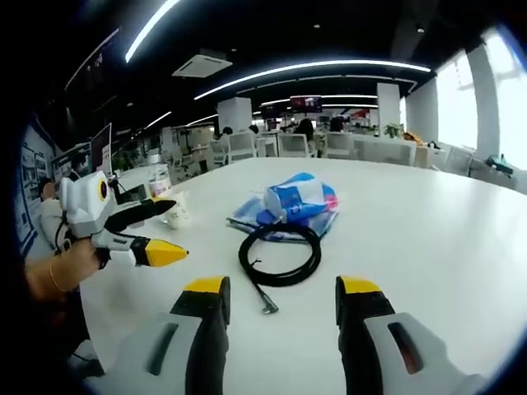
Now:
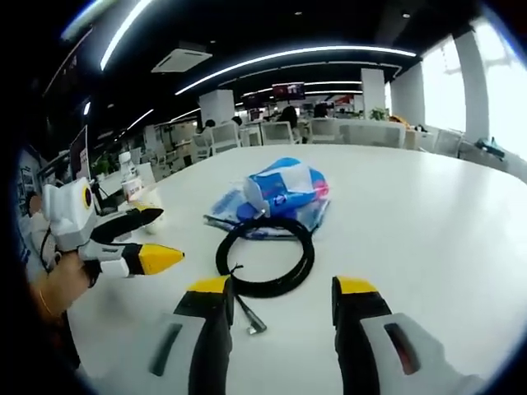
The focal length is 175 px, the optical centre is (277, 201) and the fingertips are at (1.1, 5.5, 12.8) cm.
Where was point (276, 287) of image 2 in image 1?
[287, 278]
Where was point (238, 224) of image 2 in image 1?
[258, 227]
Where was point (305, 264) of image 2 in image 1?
[312, 263]
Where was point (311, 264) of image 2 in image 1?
[318, 264]
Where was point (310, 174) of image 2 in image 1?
[322, 189]
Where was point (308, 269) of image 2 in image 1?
[315, 267]
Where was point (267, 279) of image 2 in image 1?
[280, 271]
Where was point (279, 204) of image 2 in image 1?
[295, 213]
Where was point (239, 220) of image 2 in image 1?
[259, 224]
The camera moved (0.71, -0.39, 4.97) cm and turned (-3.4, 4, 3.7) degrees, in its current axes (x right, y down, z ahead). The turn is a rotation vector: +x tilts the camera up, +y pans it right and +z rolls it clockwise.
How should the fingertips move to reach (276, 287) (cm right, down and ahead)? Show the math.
Match in image 1: (287, 278)
Lens distortion: small
Without the rotation = (287, 278) rotated by (3.4, -4, -3.7) degrees = (279, 265)
Parallax in y = 265 - 287 = -22 px
Pixels from centre = 265 - 201 = 64 px
Depth = (focal length × move down - pixels from centre × move ahead) / parallax = (175 × (-0.39) - 64 × 4.97) / (-22) = (-68.25 - 318.08) / (-22) = -386.33 / (-22) = 17.6 cm
Right of the camera ≈ -0.1 cm
Down from the camera ≈ 9.5 cm
Offset = (right, down, depth) - fingertips = (-0.1, 9.5, 17.6) - (1.1, 5.5, 12.8) = (-1.2, 4.0, 4.8) cm
Is that point where the fingertips would close? no
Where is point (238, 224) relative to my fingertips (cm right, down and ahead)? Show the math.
Match in image 1: (258, 227)
Lens distortion: small
Without the rotation = (258, 227) rotated by (3.4, -4, -3.7) degrees = (247, 218)
Parallax in x = 247 - 238 = 9 px, too small to triangulate
Estimated depth ≈ 28.1 cm
Right of the camera = (x - centre x) × depth / focal length = (238 - 277) × 28.1 / 175 = -6.3 cm
Down from the camera = (y - centre y) × depth / focal length = (224 - 201) × 28.1 / 175 = 3.7 cm
Offset = (right, down, depth) - fingertips = (-6.3, 3.7, 28.1) - (1.1, 5.5, 12.8) = (-7.4, -1.8, 15.3) cm
Is that point where the fingertips would close? no
